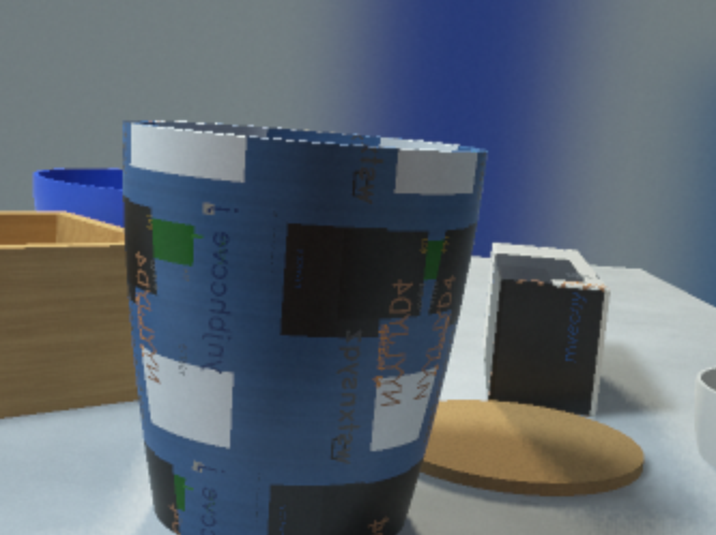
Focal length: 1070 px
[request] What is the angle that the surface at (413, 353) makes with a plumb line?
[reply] ~7°
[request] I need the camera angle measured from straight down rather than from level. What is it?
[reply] ~81°
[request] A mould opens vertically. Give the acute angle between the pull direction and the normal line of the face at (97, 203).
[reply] ~86°
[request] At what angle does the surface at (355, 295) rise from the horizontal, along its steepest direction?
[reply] ~84°
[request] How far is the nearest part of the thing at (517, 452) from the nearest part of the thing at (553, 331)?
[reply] ~5 millimetres
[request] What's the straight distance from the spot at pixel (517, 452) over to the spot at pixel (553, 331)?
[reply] ~71 millimetres
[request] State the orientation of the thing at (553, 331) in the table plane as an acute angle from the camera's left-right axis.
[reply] ~84°
